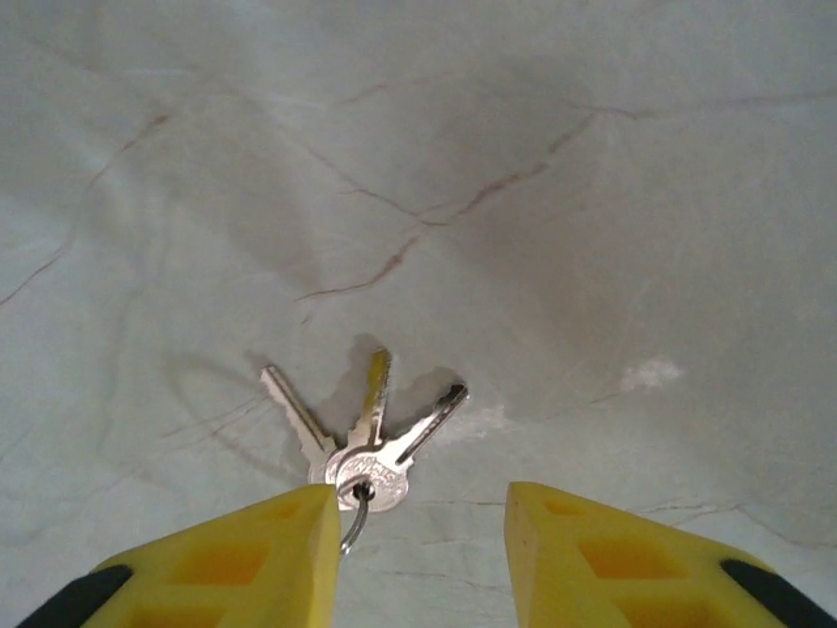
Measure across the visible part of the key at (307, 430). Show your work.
Physical size ≈ 2.7 cm
Opposite edges: (277, 366), (325, 468)
Apparent size = √((325 − 277)² + (468 − 366)²) = 113 px
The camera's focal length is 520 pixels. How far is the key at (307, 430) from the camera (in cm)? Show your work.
Distance = focal length × physical size / apparent size = 520 × 2.7 / 113 = 12.4 cm
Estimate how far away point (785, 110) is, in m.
0.084
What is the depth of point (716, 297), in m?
0.095
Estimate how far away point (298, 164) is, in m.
0.100
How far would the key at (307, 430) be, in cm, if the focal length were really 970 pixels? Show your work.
Distance = focal length × physical size / apparent size = 970 × 2.7 / 113 = 23.2 cm
